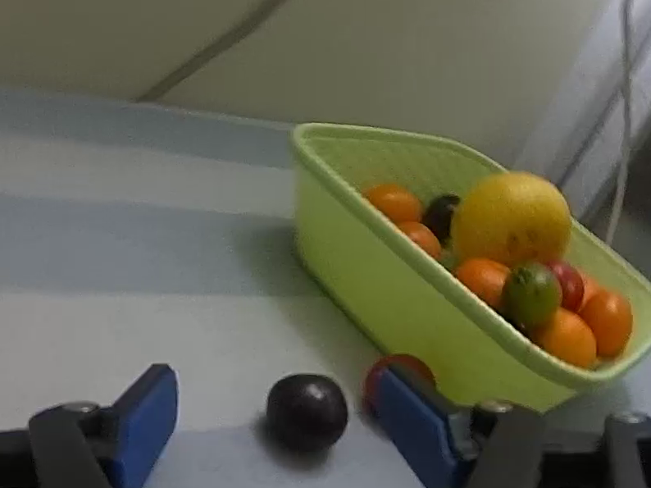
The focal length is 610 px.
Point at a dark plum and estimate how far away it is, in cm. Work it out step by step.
Location: (307, 410)
Edges: (263, 417), (348, 417)
Apparent size = 348 - 263 = 85 px
Real size: about 2.7 cm
Distance from the camera = focal length * real size / apparent size = 610 * 2.7 / 85 = 19.4 cm
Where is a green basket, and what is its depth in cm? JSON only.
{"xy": [358, 246], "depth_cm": 23.5}
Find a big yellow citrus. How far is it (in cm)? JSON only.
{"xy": [516, 216], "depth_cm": 29.1}
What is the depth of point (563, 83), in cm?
61.2
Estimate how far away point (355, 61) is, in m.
0.465
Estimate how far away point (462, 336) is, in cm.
20.3
